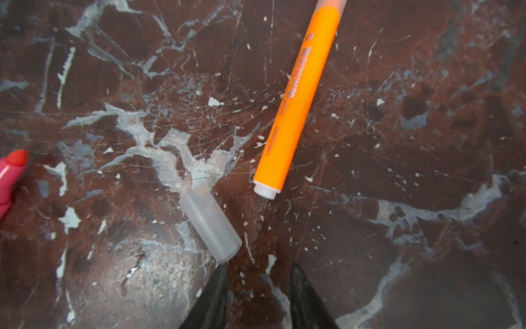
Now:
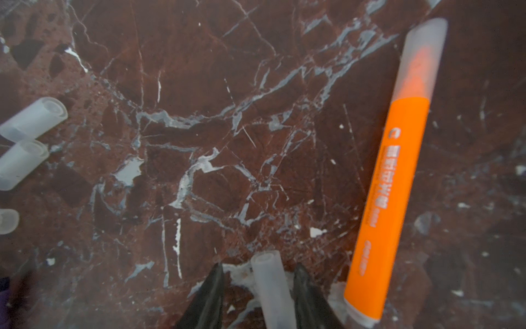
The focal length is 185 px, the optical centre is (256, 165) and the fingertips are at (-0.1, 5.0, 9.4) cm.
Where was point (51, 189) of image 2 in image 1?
out of view
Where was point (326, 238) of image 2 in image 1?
[222, 110]
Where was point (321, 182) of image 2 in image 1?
[232, 61]
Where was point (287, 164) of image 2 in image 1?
[206, 33]
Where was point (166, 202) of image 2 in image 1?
[62, 25]
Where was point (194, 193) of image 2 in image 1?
[99, 26]
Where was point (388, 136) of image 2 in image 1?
[306, 38]
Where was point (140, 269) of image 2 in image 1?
[8, 86]
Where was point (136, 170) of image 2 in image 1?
out of view
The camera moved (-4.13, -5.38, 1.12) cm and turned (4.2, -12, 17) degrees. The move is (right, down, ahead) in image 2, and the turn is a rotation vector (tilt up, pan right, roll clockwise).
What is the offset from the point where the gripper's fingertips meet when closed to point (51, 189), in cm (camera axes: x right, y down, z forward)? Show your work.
In image 1: out of view, so can't triangulate
Estimated depth ≈ 12.8 cm
Right of the camera ≈ -14.2 cm
Down from the camera ≈ 1.5 cm
Offset = (right, down, depth) − fingertips = (-14.2, 1.5, 12.8) − (-0.1, 5.0, 9.4) = (-14.1, -3.5, 3.4) cm
Is that point where the fingertips would close? no
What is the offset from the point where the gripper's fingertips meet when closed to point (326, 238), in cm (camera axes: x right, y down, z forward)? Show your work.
In image 1: (222, 110)
Lens distortion: small
Corrected for the turn = (222, 110) rotated by (-4.2, 12, -17) degrees = (249, 132)
Shift in y = 132 − 238 = -106 px
Pixels from centre = 132 − 165 = -33 px
Depth = (focal length × move down − pixels from centre × move ahead) ÷ shift = (185 × (-5.38) − (-33) × 1.12) ÷ (-106) = (-995.3 − (-36.96)) ÷ (-106) = -958.34 ÷ (-106) = 9.0 cm
Right of the camera ≈ 3.5 cm
Down from the camera ≈ 3.3 cm
Offset = (right, down, depth) − fingertips = (3.5, 3.3, 9.0) − (-0.1, 5.0, 9.4) = (3.6, -1.7, -0.4) cm
Is that point where the fingertips would close? maybe
